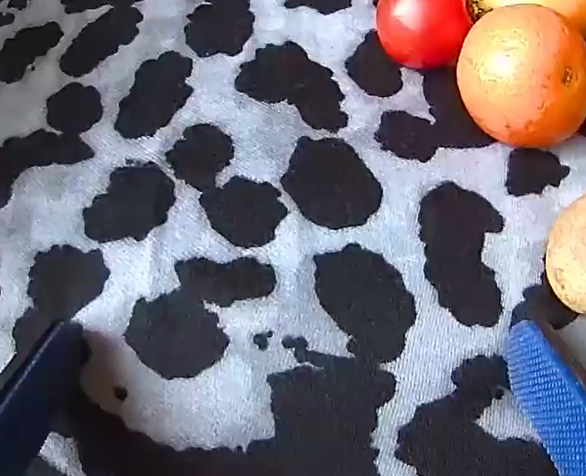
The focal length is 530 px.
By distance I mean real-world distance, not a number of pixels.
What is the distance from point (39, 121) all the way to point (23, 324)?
6.3 cm

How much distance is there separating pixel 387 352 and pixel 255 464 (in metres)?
0.037

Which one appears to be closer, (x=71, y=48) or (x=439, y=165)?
(x=439, y=165)

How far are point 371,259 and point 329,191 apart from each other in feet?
0.067

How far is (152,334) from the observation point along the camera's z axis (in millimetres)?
113

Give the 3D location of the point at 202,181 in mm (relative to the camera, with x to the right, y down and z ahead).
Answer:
(-23, -14, 132)

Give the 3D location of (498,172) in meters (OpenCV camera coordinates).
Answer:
(0.055, -0.017, 0.134)

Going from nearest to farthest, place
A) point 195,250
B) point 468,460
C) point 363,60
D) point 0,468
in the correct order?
point 0,468 → point 468,460 → point 195,250 → point 363,60

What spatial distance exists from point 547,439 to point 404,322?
0.135 ft

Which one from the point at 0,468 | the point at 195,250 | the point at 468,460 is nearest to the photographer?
the point at 0,468

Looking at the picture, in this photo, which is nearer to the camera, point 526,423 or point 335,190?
point 526,423

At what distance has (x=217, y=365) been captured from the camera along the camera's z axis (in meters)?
0.110

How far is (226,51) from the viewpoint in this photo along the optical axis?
15.4cm

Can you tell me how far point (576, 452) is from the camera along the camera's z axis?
79 millimetres

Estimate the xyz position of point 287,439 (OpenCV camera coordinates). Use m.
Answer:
(-0.001, 0.041, 0.103)

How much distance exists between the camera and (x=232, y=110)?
0.143 metres

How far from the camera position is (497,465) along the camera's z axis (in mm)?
99

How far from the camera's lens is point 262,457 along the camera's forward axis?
10.0 centimetres

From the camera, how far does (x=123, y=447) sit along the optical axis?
10.1 cm

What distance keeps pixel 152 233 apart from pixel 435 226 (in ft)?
0.225

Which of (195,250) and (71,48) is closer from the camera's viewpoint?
(195,250)

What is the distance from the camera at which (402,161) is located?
0.135 m
